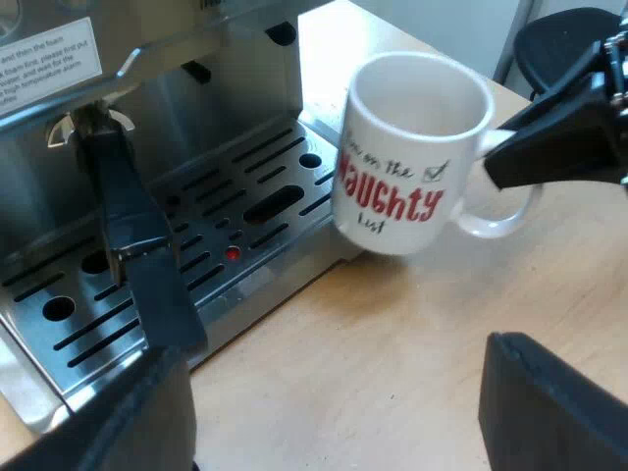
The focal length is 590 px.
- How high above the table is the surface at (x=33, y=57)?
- 0.252 metres
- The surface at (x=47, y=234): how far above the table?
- 0.063 metres
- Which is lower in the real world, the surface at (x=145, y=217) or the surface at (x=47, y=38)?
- the surface at (x=145, y=217)
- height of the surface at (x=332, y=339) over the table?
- 0.000 metres
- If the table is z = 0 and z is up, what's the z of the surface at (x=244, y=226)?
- 0.056 metres
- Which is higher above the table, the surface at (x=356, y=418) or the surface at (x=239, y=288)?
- the surface at (x=239, y=288)
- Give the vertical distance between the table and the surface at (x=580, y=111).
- 0.217 metres
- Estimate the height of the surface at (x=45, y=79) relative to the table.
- 0.242 metres
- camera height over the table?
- 0.377 metres
